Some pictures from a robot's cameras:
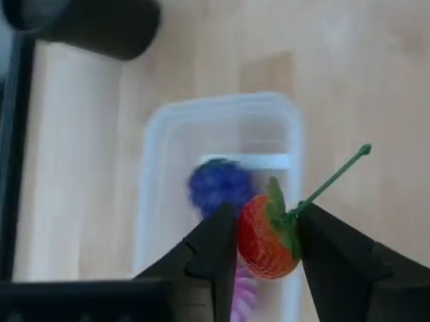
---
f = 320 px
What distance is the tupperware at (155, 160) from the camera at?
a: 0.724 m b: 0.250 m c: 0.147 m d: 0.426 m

b

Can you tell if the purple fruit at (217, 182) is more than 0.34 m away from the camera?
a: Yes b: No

b

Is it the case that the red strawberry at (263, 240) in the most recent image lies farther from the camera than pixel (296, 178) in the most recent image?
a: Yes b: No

b

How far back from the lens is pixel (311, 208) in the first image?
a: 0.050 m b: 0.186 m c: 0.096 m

c

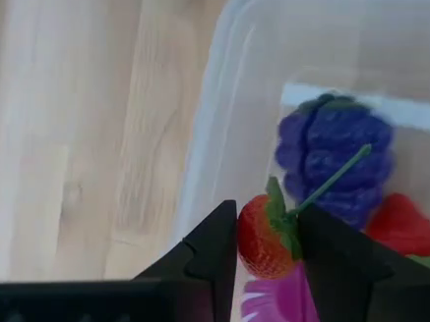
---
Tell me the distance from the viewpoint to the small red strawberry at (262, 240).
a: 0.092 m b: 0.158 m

a

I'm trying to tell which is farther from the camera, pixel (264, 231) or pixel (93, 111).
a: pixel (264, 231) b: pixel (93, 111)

b

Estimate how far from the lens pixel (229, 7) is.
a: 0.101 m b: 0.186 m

b

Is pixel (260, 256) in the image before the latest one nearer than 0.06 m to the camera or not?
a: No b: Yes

a

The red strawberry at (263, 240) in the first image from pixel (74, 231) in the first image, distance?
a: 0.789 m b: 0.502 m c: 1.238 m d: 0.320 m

d

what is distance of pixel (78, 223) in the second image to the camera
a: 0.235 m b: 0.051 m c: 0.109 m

a

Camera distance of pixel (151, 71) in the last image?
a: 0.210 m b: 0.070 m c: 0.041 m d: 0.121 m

a

